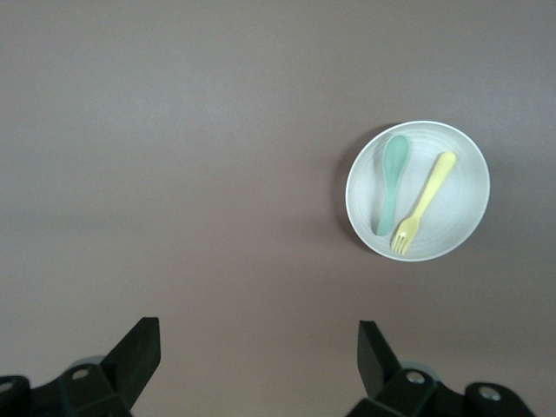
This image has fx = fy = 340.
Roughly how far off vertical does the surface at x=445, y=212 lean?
Roughly 88°
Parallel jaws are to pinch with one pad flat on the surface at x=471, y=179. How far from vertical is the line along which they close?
Roughly 33°
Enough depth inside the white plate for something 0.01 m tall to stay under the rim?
Yes
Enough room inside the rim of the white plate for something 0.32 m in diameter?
No
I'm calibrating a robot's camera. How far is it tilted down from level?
Roughly 78°
